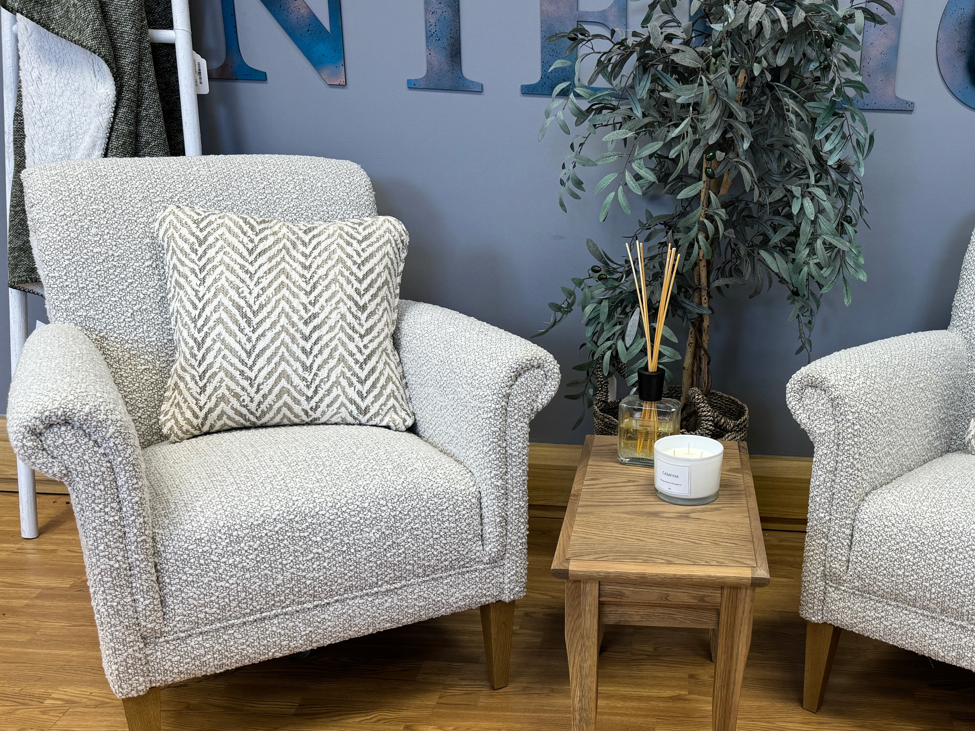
<question>Which object, the reed diffuser bottle at column 649, row 397 or the woven basket, has the longer longest side?</question>
<answer>the reed diffuser bottle</answer>
<question>The reed diffuser bottle at column 649, row 397 or the woven basket: which one is farther away from the camera?</question>
<answer>the woven basket</answer>
<question>Distance from the woven basket at column 695, row 410 to the reed diffuser bottle at column 649, row 397? Give it in m.</question>
<answer>0.35 m</answer>
